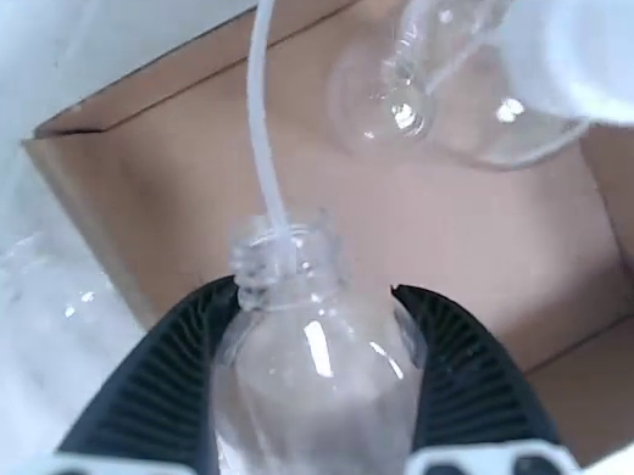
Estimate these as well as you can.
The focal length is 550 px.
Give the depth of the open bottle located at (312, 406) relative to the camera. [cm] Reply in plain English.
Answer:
The open bottle located at (312, 406) has a depth from the camera of 11.0 centimeters.
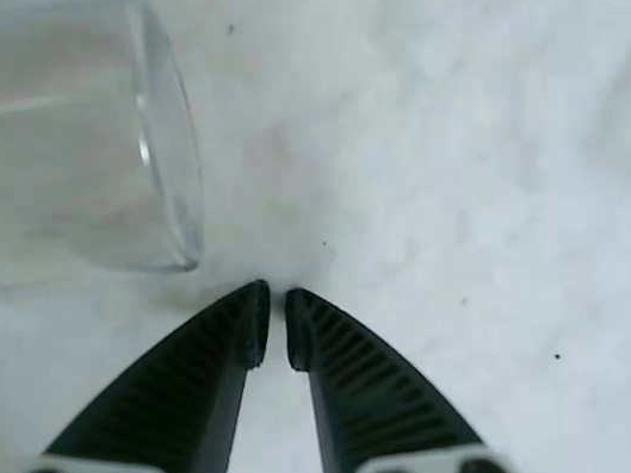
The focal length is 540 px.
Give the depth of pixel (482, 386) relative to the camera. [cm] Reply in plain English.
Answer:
Pixel (482, 386) has a depth from the camera of 16.2 centimeters.
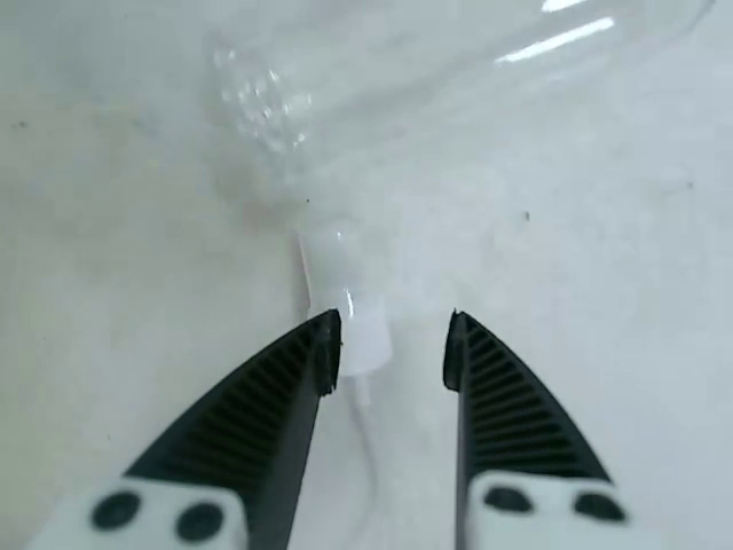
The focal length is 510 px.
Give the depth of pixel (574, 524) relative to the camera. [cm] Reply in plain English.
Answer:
Pixel (574, 524) has a depth from the camera of 7.1 centimeters.
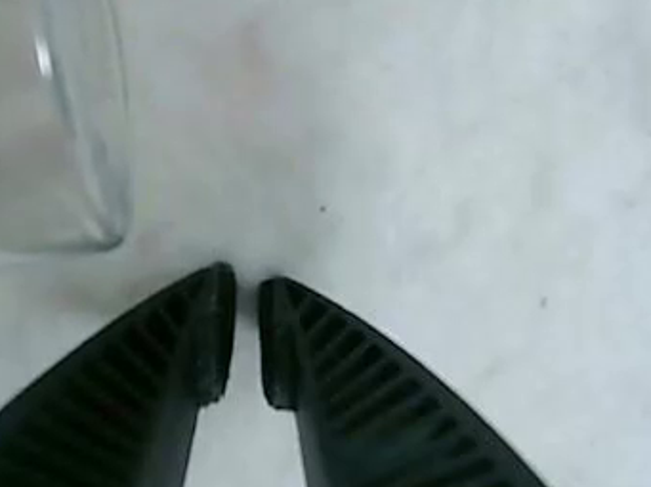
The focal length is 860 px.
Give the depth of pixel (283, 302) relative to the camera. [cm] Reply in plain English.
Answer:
Pixel (283, 302) has a depth from the camera of 13.1 centimeters.
